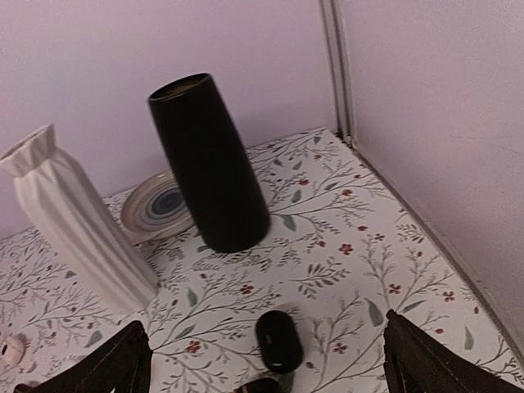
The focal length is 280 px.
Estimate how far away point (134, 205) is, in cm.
48.0
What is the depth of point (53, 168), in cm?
20.2
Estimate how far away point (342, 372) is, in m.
0.21
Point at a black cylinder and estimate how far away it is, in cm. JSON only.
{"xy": [205, 151], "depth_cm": 27.1}
